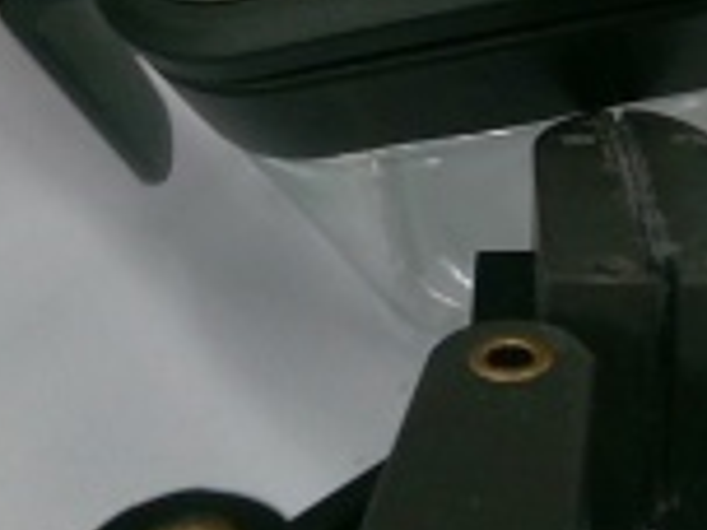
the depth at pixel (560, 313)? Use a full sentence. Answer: Pixel (560, 313) has a depth from the camera of 7.6 centimetres.
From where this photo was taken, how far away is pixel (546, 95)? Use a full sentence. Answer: From the lens, pixel (546, 95) is about 9.1 centimetres away.
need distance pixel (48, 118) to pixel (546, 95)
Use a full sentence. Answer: The actual distance between pixel (48, 118) and pixel (546, 95) is close to 15.1 centimetres.
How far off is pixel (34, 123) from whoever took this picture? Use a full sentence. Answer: The distance from the camera to pixel (34, 123) is 21.9 centimetres.
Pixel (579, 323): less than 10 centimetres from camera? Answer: yes
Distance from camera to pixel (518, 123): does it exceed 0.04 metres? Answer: yes
